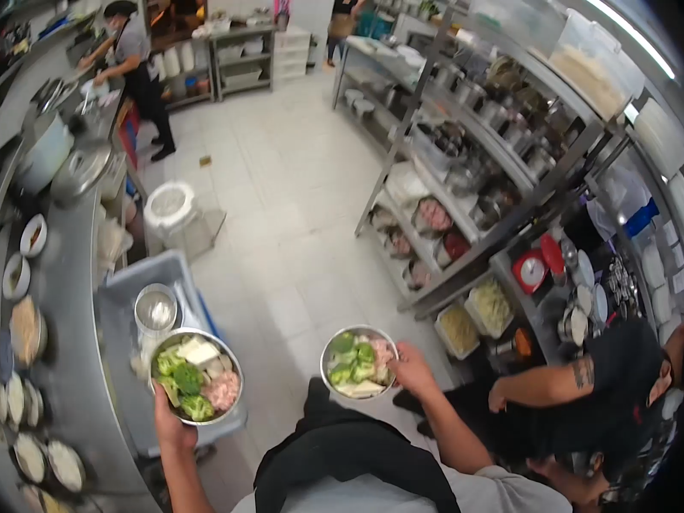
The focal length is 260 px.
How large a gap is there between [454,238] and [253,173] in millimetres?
1502

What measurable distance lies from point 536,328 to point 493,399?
1.275ft

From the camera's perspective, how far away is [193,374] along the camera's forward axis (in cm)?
33.4

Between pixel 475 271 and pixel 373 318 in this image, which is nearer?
pixel 373 318

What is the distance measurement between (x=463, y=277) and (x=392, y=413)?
1.435 meters

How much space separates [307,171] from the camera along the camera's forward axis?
2.016 metres

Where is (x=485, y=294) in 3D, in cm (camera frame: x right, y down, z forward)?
(65.8, 17.5, 106.7)

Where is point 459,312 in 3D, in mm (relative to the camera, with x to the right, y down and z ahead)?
(705, 334, 1427)

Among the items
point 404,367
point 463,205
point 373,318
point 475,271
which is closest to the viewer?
point 404,367

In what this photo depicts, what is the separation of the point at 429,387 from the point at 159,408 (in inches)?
19.07

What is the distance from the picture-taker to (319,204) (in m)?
1.848

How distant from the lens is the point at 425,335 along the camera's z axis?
1546 mm

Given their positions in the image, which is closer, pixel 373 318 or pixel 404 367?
pixel 404 367

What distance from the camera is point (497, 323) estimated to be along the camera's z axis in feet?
3.324

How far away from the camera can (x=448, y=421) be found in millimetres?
397

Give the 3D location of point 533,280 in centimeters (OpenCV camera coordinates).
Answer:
(73.8, 9.4, 80.6)

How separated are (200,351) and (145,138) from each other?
91.49 inches

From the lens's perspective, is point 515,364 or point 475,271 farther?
point 475,271

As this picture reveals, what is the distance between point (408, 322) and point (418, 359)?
1.122 metres

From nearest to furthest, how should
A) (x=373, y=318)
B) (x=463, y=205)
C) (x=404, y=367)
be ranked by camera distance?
(x=404, y=367)
(x=463, y=205)
(x=373, y=318)

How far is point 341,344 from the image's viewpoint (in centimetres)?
54.2

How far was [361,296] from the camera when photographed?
1.586 metres

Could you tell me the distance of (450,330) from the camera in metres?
1.372
